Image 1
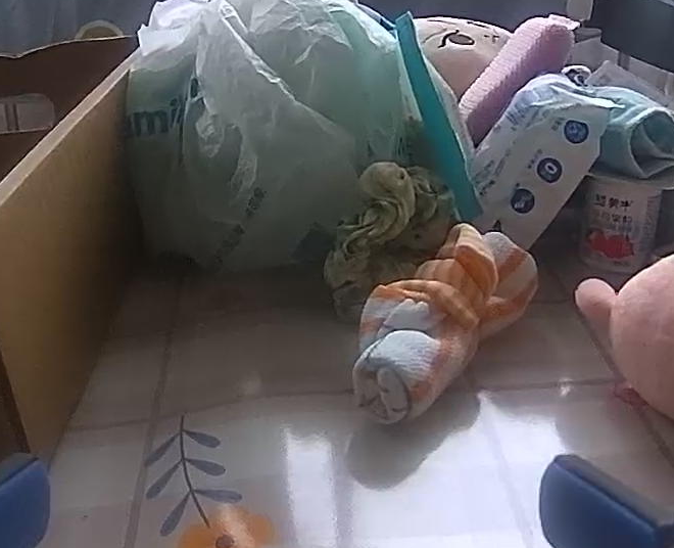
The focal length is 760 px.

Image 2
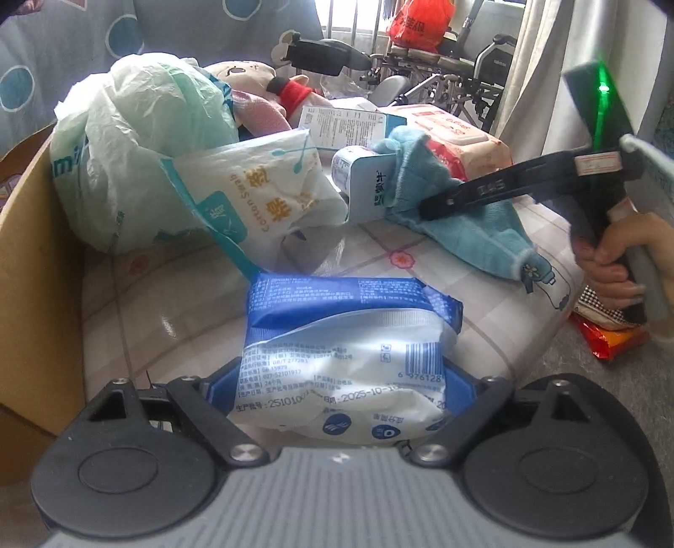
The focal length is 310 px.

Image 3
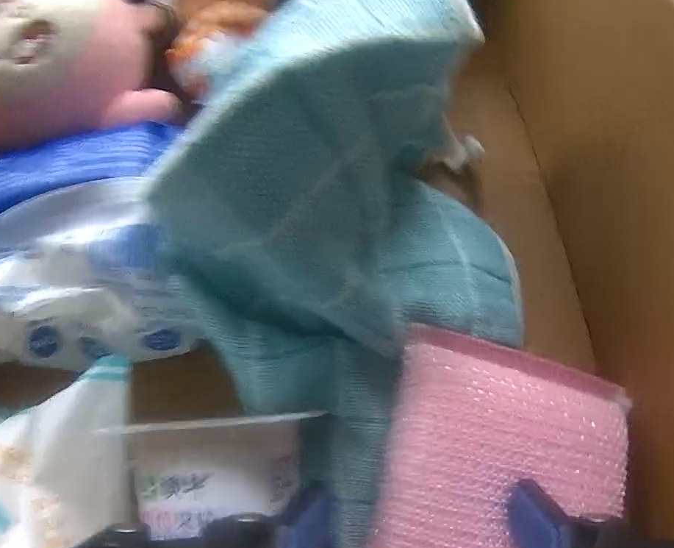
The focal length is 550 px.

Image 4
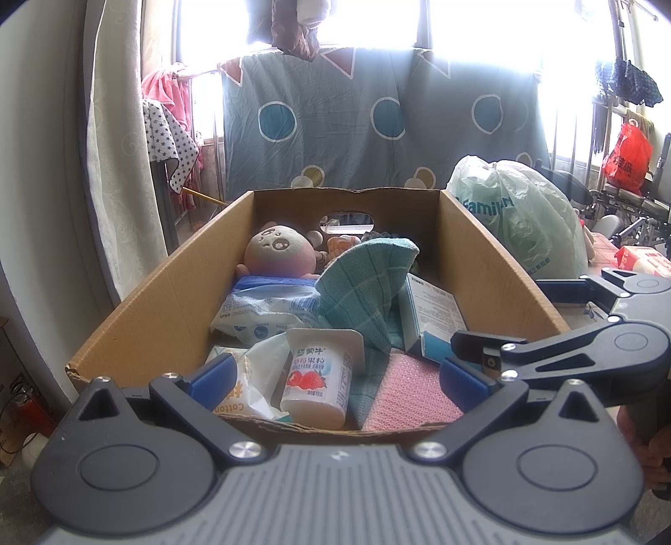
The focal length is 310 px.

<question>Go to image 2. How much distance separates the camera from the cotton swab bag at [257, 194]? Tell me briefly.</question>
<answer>20.2 centimeters, roughly.</answer>
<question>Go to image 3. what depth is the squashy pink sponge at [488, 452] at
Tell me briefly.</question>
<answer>Depth: 14.6 centimeters.</answer>
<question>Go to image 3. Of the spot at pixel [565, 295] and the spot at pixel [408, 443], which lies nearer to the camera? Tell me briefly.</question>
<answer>The spot at pixel [408, 443] is the nearer one.</answer>
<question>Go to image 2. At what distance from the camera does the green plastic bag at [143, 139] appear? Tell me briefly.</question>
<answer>Roughly 16.2 centimeters from the viewpoint.</answer>
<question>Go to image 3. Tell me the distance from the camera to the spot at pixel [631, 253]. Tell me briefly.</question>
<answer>About 16.4 centimeters.</answer>
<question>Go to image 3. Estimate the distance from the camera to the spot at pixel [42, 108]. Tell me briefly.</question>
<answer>Looks like 17.3 centimeters.</answer>
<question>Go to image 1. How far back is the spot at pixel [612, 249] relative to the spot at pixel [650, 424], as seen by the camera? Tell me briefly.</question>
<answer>11.2 centimeters farther.</answer>
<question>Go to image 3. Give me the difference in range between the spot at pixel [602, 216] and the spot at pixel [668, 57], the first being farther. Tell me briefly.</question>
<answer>Around 4.8 centimeters deeper.</answer>
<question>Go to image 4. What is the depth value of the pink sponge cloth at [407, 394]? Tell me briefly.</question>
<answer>21.4 centimeters, roughly.</answer>
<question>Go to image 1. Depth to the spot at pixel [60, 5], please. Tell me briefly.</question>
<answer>I'd say 154.9 centimeters.</answer>
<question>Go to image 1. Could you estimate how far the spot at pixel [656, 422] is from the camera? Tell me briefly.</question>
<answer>Somewhere near 33.0 centimeters.</answer>
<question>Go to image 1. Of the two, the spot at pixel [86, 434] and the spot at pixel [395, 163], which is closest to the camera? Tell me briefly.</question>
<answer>The spot at pixel [86, 434] is in front.</answer>
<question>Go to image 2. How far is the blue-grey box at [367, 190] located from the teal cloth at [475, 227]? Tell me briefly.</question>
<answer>About 9.9 centimeters, straight-line.</answer>
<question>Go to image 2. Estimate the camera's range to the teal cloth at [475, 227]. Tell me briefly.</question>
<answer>The depth is 24.4 centimeters.</answer>
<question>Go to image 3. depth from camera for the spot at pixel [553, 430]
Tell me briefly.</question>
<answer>About 14.9 centimeters from the camera.</answer>
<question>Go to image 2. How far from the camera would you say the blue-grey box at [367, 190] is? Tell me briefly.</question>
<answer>Its depth is about 26.6 centimeters.</answer>
